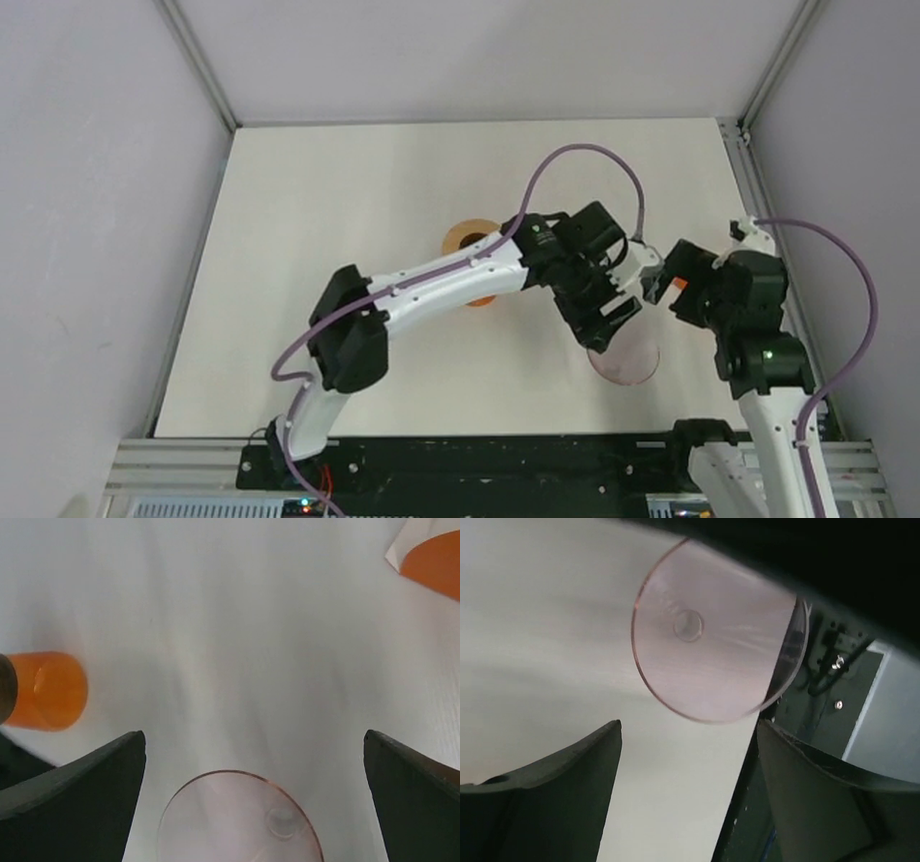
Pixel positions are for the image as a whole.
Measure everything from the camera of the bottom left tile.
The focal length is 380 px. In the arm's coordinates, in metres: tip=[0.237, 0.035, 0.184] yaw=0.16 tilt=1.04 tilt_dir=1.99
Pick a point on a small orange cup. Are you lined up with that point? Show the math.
Small orange cup: at (40, 691)
Going straight down, the gripper lands at: (342, 735)
Offset right in the picture ≈ -0.274 m
Offset up in the picture ≈ 0.042 m
Picture right, in the arm's axes = (cos(yaw), sin(yaw)) = (cos(0.16), sin(0.16)) = (0.987, 0.159)
Picture up, in the arm's axes = (-sin(yaw), cos(yaw)) = (-0.159, 0.987)
Move = offset right · picture right + offset up · picture up = -0.274 · (0.987, 0.159) + 0.042 · (-0.159, 0.987) = (-0.277, -0.002) m
Target = tip + move = (0.237, 0.035) + (-0.277, -0.002) = (-0.040, 0.033) m
Distance to move = √((-0.277)² + (-0.002)²) = 0.277 m
Lined up (within 0.02 m)? 0.277 ≥ 0.02, so no
